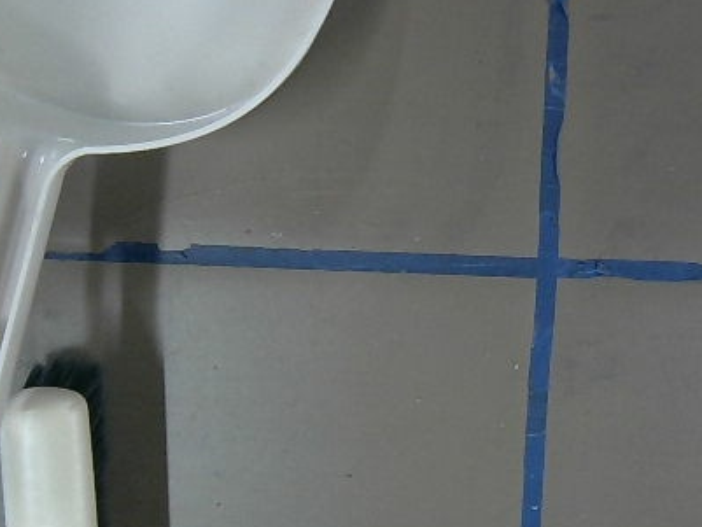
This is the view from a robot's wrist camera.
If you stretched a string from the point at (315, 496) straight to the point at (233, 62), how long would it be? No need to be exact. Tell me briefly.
roughly 22 cm
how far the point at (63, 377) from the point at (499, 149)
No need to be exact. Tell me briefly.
Roughly 24 cm.
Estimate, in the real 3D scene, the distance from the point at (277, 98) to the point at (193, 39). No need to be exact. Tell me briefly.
5 cm or so.
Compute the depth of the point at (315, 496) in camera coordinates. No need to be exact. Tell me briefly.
Maybe 41 cm.
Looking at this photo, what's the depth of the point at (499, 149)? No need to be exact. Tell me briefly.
Close to 39 cm.
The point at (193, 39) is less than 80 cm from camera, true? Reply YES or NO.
YES
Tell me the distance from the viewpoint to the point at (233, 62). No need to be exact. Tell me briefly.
Close to 39 cm.
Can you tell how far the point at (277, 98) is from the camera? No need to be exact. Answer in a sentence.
I'd estimate 39 cm.
